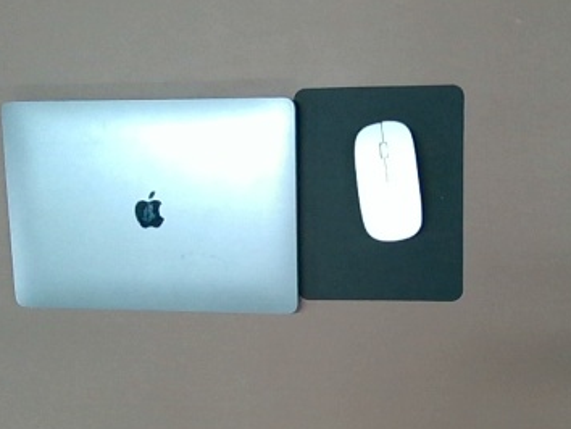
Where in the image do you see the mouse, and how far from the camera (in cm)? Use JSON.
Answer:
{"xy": [389, 179], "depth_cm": 58.5}

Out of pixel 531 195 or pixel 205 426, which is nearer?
pixel 531 195

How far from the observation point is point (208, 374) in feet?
2.17

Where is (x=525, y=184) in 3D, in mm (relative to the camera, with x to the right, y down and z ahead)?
(229, -29, 577)

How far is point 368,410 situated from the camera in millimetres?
625

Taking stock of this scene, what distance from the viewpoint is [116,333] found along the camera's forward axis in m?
0.68

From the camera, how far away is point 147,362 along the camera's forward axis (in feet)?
2.22

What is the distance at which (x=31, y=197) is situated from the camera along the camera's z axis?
0.69 meters

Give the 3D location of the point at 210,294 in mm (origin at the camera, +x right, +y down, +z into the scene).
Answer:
(-74, 82, 649)

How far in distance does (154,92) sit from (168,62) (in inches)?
1.32

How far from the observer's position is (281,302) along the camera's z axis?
2.073 ft

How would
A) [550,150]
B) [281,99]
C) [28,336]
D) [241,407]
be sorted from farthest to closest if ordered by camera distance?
[28,336] → [241,407] → [281,99] → [550,150]

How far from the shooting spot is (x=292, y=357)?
2.101 feet

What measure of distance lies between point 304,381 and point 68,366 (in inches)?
10.11

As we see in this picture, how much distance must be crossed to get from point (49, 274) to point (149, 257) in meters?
0.11

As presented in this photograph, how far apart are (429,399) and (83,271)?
1.252 ft

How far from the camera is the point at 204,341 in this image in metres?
0.66

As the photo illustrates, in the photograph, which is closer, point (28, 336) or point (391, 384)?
point (391, 384)
